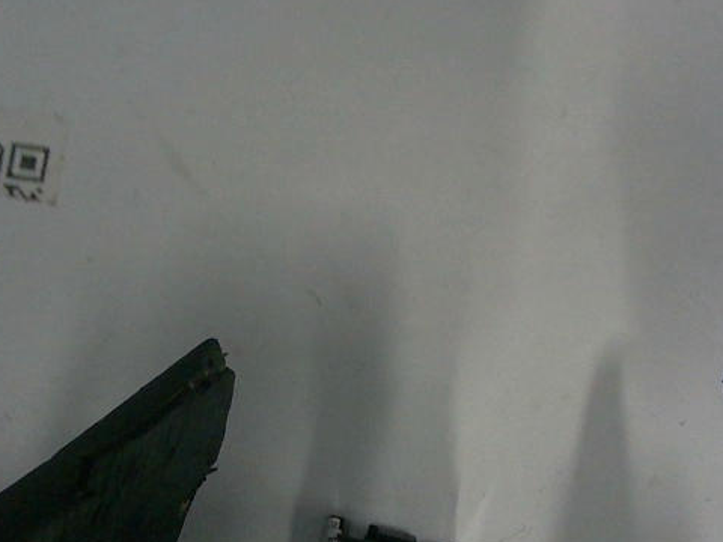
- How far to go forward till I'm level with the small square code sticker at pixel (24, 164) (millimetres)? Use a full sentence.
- Looking down the gripper's axis, the fingertips are behind the small square code sticker at pixel (24, 164) by 37mm.
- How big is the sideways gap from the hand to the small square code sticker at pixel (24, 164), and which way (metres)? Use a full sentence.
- The horizontal offset in the image from the tool tip to the small square code sticker at pixel (24, 164) is 0.093m left.
